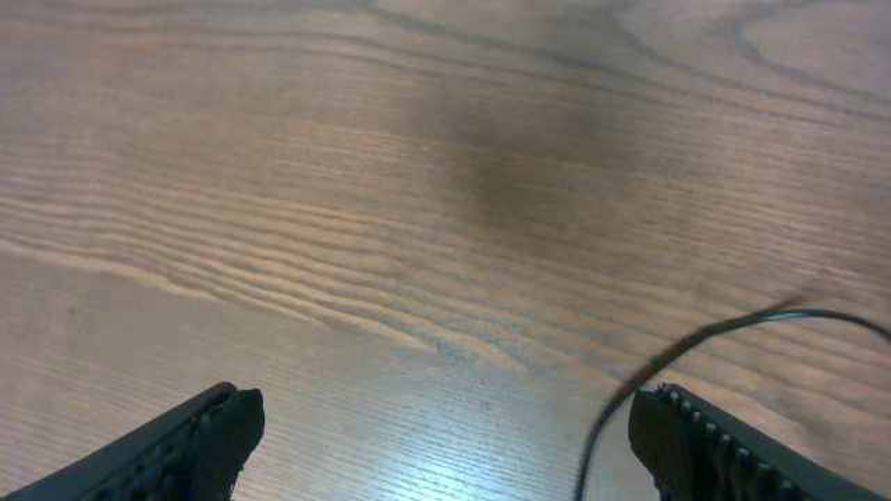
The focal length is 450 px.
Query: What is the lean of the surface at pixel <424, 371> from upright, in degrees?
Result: Approximately 90 degrees.
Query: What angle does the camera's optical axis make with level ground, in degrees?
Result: Approximately 77 degrees.
